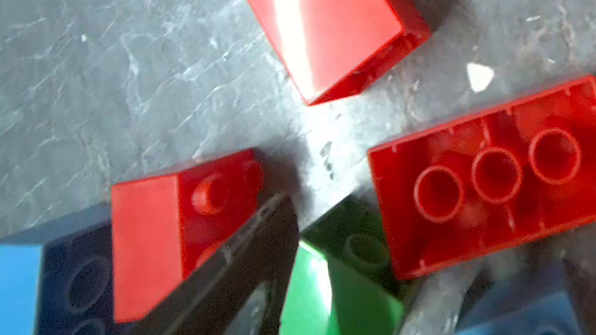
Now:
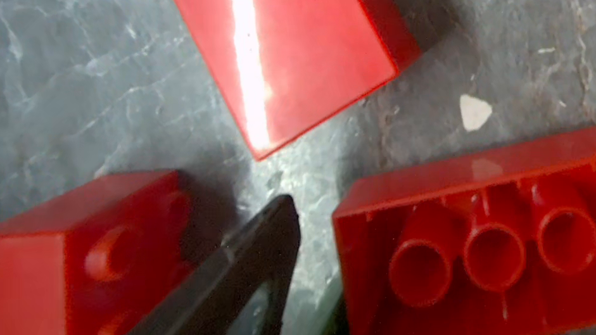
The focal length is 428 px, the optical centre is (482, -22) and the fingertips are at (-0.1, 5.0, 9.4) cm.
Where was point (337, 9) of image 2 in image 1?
out of view
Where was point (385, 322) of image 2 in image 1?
[414, 236]
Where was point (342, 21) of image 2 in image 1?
out of view
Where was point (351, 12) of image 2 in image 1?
out of view
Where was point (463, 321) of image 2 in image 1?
[477, 232]
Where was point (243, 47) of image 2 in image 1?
[290, 22]
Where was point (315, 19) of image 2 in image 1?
out of view
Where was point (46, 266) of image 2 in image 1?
[167, 200]
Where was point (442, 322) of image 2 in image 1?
[460, 234]
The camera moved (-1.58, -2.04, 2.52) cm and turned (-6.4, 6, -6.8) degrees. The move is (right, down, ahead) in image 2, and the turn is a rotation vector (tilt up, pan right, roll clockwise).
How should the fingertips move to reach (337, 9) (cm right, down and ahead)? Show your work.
In image 1: out of view, so can't triangulate
Depth by eye ≈ 8.3 cm
Right of the camera = (x - centre x) × depth / focal length = (337 - 482) × 8.3 / 428 = -2.8 cm
Down from the camera = (y - centre y) × depth / focal length = (9 - (-22)) × 8.3 / 428 = 0.6 cm
From the fingertips = (right, down, depth) - fingertips = (-2.8, 0.6, 8.3) - (-0.1, 5.0, 9.4) = (-2.7, -4.4, -1.1) cm
If I closed now, would that point be between the fingertips? no
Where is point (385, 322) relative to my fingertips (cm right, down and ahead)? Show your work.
In image 1: (414, 236)
Lens distortion: small
With the camera's turn undone = (414, 236) rotated by (6.4, -6, 6.8) degrees = (346, 168)
Disparity in y = 168 - 322 = -154 px
Pixels from centre = 168 - (-22) = 190 px
Depth = (focal length × move down - pixels from centre × move ahead) / disparity = (428 × (-2.04) - 190 × 2.52) / (-154) = (-873.12 - 478.8) / (-154) = -1351.92 / (-154) = 8.8 cm
Right of the camera ≈ -2.0 cm
Down from the camera ≈ 6.6 cm
From the fingertips = (right, down, depth) - fingertips = (-2.0, 6.6, 8.8) - (-0.1, 5.0, 9.4) = (-1.9, 1.6, -0.6) cm
If I closed now, would that point be between the fingertips? maybe
